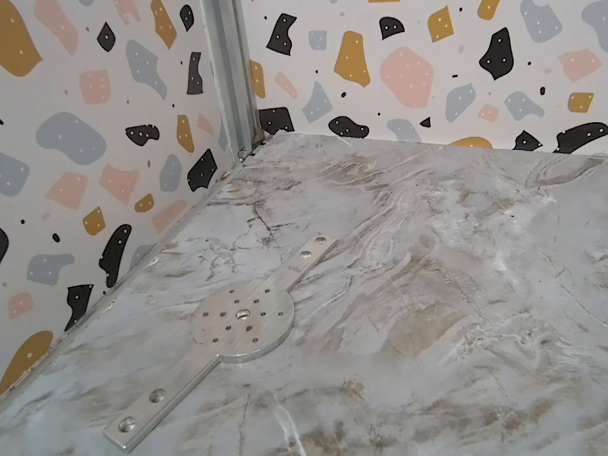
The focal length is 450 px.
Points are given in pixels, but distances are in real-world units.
Q1. From the spot at column 307, row 153, how far is the spot at column 261, row 148?
A1. 55 mm

Q2. Please report the distance between the lens and the spot at column 365, row 208.
A2. 398 mm

Q3. Guess how far the spot at column 443, row 44 is from the lens.
A3. 459 mm

Q4. What's the distance to the spot at column 153, row 383 from the camera position?
A4. 272 mm

Q5. Now determine: the spot at column 583, row 163 or the spot at column 399, row 113, which is farther from the camera?
A5. The spot at column 399, row 113

Q6. How far does the camera sit from the spot at column 261, row 148?
A6. 520 mm

Q7. Find the real distance, not the image one, between the spot at column 443, row 44 and the spot at column 153, row 383.
A7. 397 mm

Q8. How far back from the lens is the spot at column 307, row 153?
A8. 499 mm

